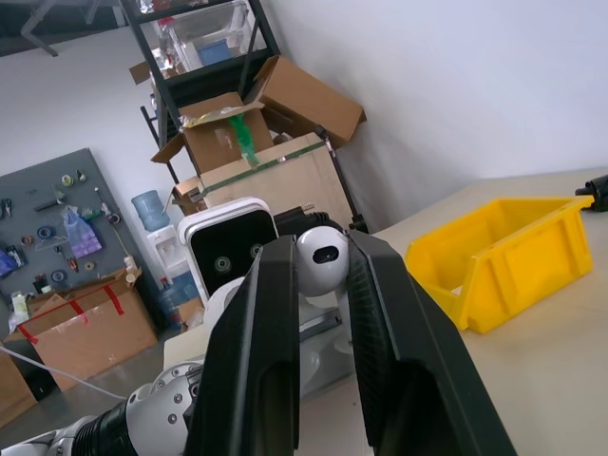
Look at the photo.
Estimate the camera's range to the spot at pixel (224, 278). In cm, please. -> 19.4 centimeters
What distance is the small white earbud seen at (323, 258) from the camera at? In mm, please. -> 94 millimeters
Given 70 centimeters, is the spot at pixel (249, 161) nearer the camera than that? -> no
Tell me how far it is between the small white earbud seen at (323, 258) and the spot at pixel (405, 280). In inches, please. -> 1.0 inches
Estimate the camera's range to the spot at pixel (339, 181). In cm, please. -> 125.3 centimeters
